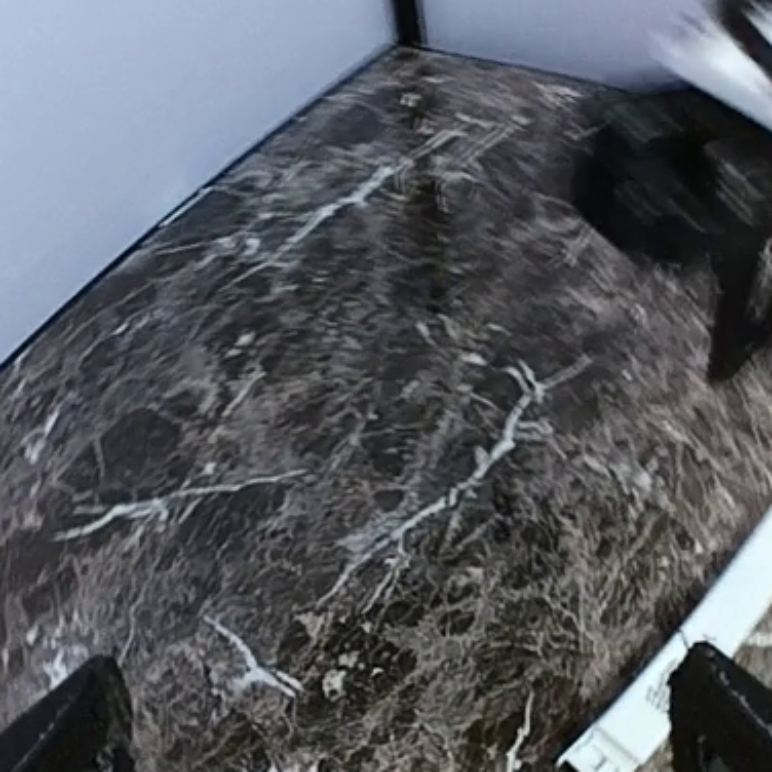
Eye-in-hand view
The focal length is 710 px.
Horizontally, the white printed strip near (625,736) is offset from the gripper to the right.
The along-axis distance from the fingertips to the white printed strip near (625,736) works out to ten centimetres.
